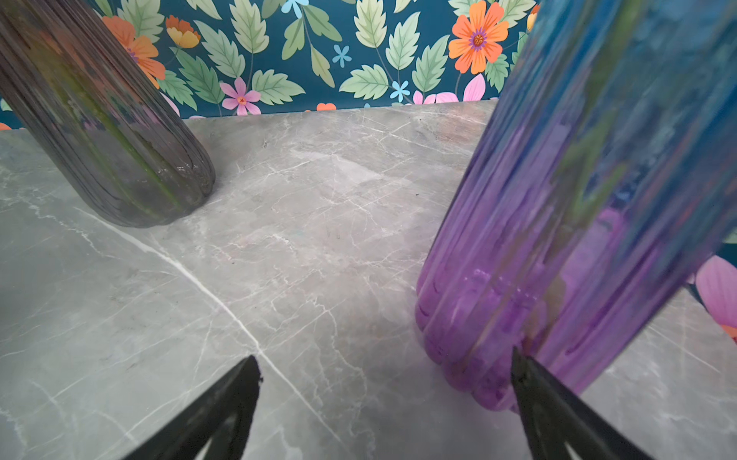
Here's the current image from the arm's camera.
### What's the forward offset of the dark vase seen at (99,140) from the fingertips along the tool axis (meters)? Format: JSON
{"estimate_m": 0.138}

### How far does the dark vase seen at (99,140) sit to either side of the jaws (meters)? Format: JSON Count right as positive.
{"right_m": -0.210}

